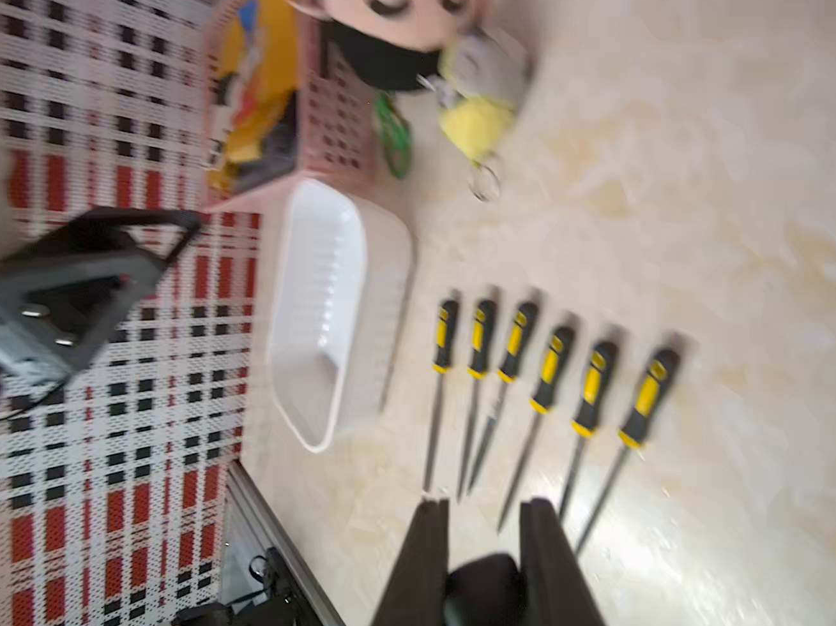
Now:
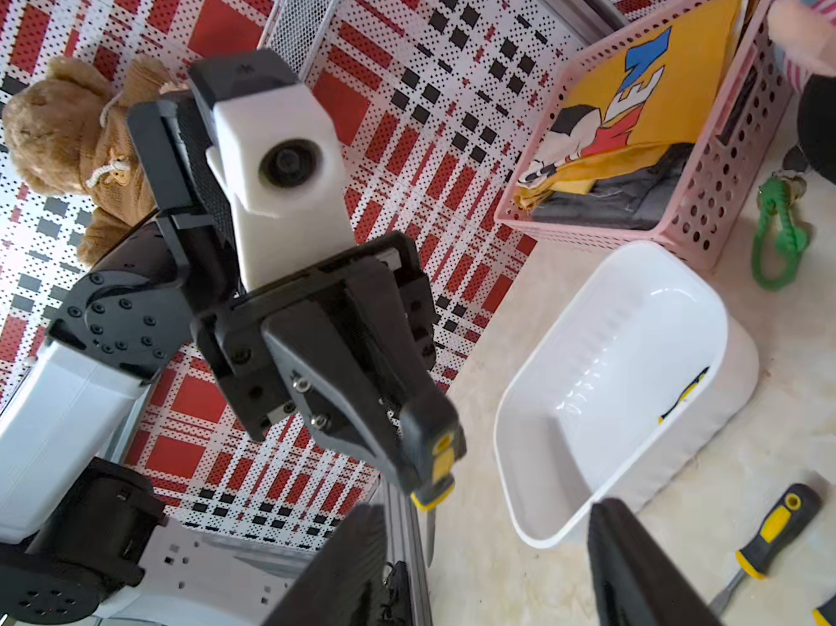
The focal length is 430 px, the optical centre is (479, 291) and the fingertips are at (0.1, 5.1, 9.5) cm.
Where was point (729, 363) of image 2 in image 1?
[378, 241]
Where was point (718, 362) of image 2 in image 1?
[366, 247]
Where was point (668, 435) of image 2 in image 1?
[364, 311]
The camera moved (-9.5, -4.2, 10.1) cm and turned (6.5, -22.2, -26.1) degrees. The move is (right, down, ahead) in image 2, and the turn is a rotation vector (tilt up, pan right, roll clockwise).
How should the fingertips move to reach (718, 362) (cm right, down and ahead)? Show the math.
Match in image 1: (366, 247)
Lens distortion: small
Without the rotation = (366, 247) rotated by (-6.5, 22.2, 26.1) degrees = (549, 288)
Disparity in x = 549 − 718 = -169 px
Pixels from centre = 549 − 479 = 70 px
Depth = (focal length × move right − pixels from centre × move ahead) / disparity = (430 × (-9.5) − 70 × 10.1) / (-169) = (-4085 − 707) / (-169) = -4792 / (-169) = 28.4 cm
Right of the camera ≈ 15.8 cm
Down from the camera ≈ 4.4 cm
Offset = (right, down, depth) − fingertips = (15.8, 4.4, 28.4) − (0.1, 5.1, 9.5) = (15.7, -0.7, 18.9) cm
Is that point where the fingertips would close? no
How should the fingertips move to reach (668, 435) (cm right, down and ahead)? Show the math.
Match in image 1: (364, 311)
Lens distortion: small
Without the rotation = (364, 311) rotated by (-6.5, 22.2, 26.1) degrees = (520, 343)
Disparity in x = 520 − 668 = -148 px
Pixels from centre = 520 − 479 = 41 px
Depth = (focal length × move right − pixels from centre × move ahead) / disparity = (430 × (-9.5) − 41 × 10.1) / (-148) = (-4085 − 414.1) / (-148) = -4499.1 / (-148) = 30.4 cm
Right of the camera ≈ 13.3 cm
Down from the camera ≈ 9.5 cm
Offset = (right, down, depth) − fingertips = (13.3, 9.5, 30.4) − (0.1, 5.1, 9.5) = (13.2, 4.4, 20.9) cm
Is that point where the fingertips would close? no
